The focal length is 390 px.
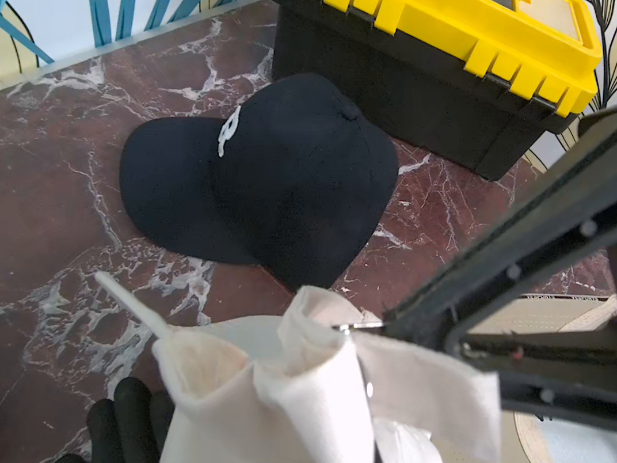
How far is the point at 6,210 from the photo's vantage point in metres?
0.341

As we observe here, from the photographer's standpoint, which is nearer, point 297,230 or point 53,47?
point 297,230

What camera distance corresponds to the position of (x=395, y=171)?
13.03 inches

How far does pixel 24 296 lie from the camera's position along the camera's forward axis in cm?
30.9

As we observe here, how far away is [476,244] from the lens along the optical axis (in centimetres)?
8.9

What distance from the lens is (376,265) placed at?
39.0 centimetres

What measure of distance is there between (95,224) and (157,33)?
10.98 inches

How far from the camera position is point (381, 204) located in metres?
0.330

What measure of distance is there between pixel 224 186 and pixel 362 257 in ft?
0.486

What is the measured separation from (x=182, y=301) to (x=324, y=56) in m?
0.294

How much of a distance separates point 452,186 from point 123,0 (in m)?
0.452

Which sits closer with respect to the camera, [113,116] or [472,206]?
[113,116]

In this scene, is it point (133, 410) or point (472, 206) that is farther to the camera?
point (472, 206)

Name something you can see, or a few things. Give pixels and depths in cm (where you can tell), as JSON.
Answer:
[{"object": "cream cap", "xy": [263, 455]}, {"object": "black cap", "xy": [263, 186], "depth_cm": 31.5}]

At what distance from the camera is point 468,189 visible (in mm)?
483

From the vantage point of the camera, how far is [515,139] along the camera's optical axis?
1.438 ft

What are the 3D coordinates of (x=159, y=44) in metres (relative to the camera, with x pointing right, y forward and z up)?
(-0.178, 0.492, 0.213)

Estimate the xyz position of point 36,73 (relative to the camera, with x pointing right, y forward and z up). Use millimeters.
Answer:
(-280, 436, 154)
